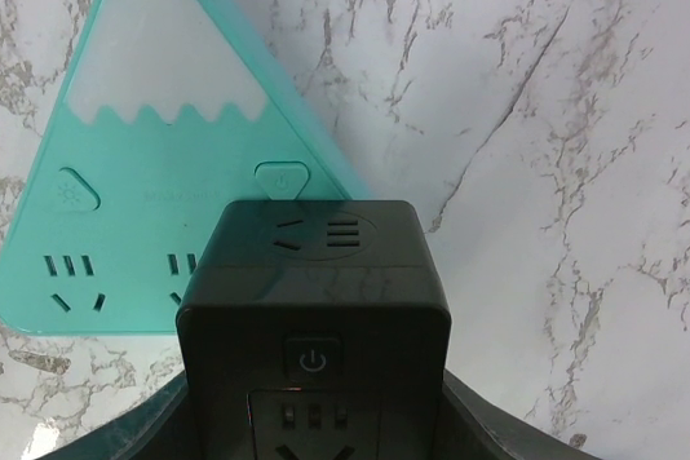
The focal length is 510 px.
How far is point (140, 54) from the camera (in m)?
0.135
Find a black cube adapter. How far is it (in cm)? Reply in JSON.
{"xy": [314, 315], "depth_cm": 10.4}
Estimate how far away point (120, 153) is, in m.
0.148
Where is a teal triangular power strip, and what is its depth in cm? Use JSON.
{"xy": [178, 118], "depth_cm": 14.3}
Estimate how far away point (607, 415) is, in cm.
22.0
